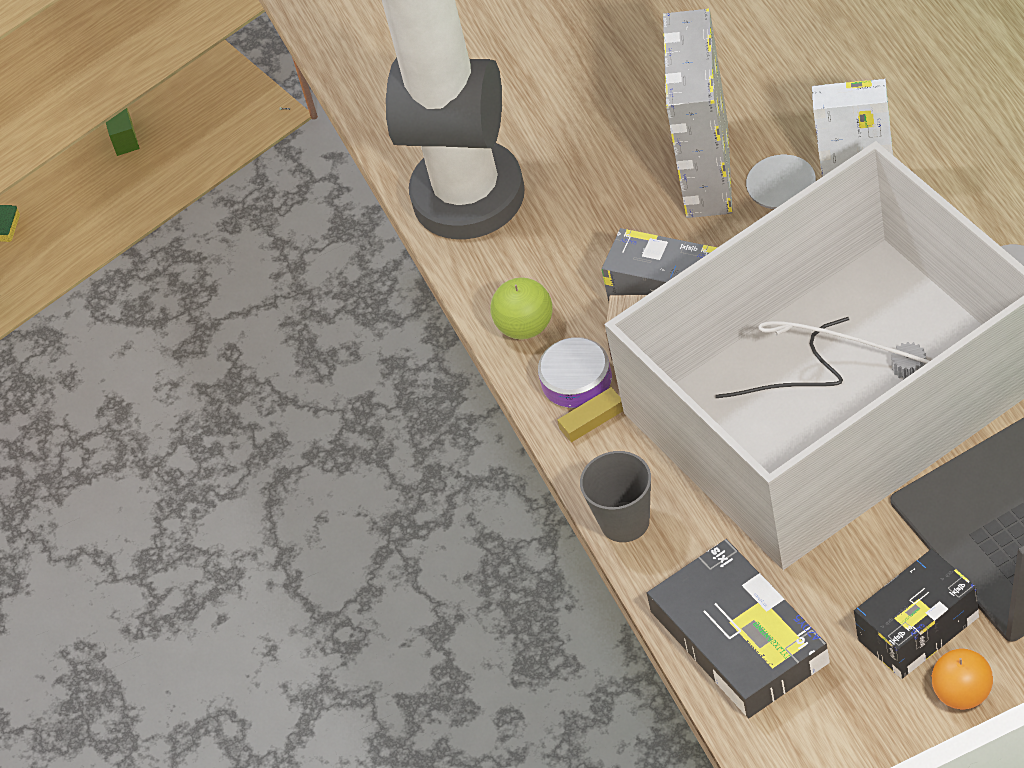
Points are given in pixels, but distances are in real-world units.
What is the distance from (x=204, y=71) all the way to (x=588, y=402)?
1.926 meters

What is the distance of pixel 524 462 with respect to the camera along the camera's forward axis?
16.450 feet

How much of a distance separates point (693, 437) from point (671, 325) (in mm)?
167

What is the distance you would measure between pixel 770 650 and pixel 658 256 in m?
0.559

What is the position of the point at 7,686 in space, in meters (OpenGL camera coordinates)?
(-0.752, -0.451, -4.913)

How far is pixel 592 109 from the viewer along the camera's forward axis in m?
4.190

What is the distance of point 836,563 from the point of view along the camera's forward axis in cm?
371.1

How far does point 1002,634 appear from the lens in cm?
361.3

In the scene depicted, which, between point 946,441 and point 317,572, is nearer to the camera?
point 946,441

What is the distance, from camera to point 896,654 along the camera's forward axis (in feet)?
11.713

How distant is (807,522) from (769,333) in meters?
0.321

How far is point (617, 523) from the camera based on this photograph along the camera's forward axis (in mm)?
3732

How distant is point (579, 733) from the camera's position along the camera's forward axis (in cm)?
470.5

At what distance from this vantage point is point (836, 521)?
372.2 centimetres

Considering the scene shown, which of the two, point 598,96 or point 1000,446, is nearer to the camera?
point 1000,446

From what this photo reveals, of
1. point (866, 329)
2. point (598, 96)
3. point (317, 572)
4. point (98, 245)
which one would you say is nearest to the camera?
point (866, 329)

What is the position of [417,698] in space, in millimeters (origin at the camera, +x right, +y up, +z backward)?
(-137, -456, -4785)

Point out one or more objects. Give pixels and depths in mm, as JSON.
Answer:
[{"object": "cup", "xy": [618, 494], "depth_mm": 3795}, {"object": "box", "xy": [738, 628], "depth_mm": 3629}]
